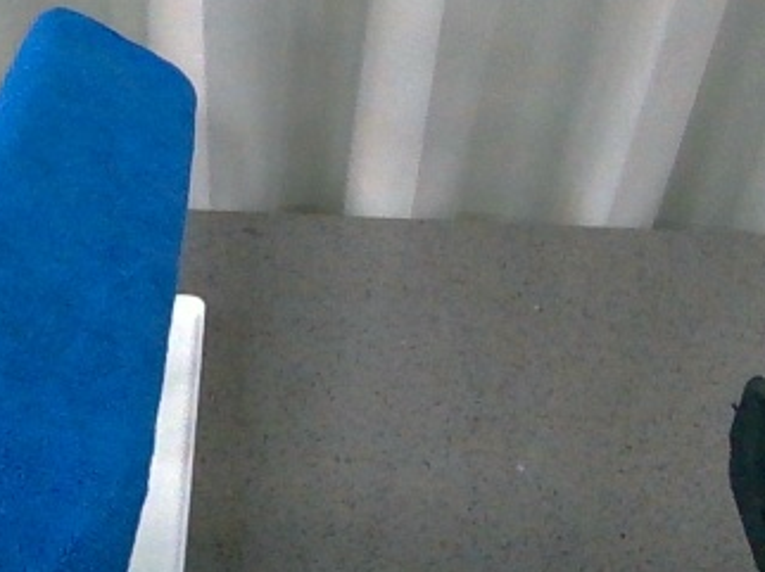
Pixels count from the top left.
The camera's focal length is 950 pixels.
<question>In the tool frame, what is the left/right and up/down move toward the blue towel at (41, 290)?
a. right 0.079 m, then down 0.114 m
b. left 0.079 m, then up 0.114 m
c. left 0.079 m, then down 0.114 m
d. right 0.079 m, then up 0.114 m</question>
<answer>c</answer>
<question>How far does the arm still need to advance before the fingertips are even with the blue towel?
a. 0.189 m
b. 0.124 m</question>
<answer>a</answer>
